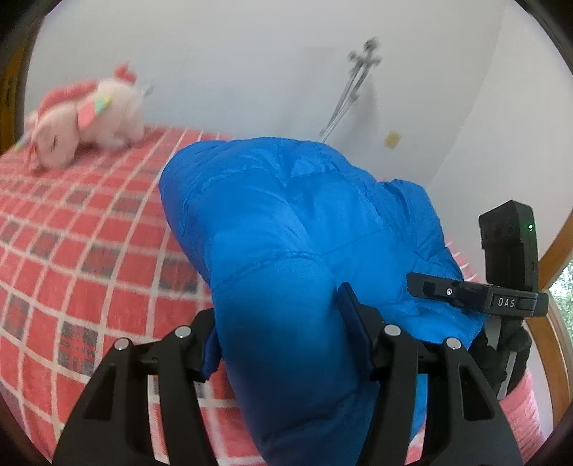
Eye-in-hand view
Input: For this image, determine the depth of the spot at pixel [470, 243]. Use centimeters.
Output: Its depth is about 102.7 cm.
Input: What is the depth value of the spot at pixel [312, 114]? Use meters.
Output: It's roughly 0.929 m from the lens.
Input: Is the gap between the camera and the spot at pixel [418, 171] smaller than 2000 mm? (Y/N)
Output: Y
